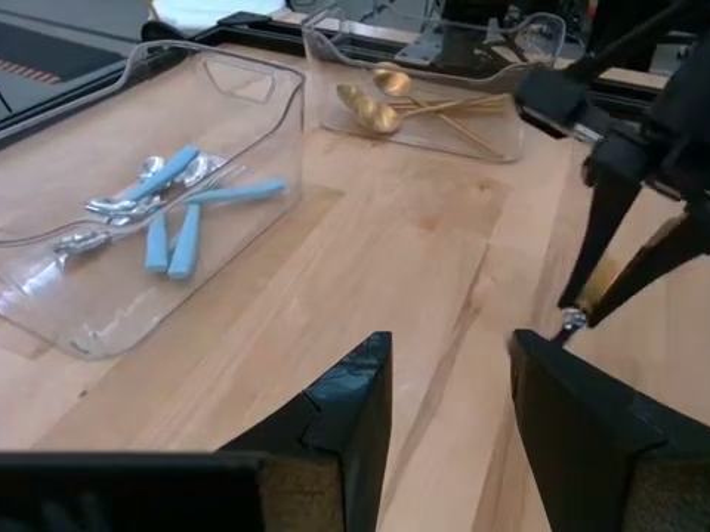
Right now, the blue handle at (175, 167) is 41.3cm from the gripper tips.
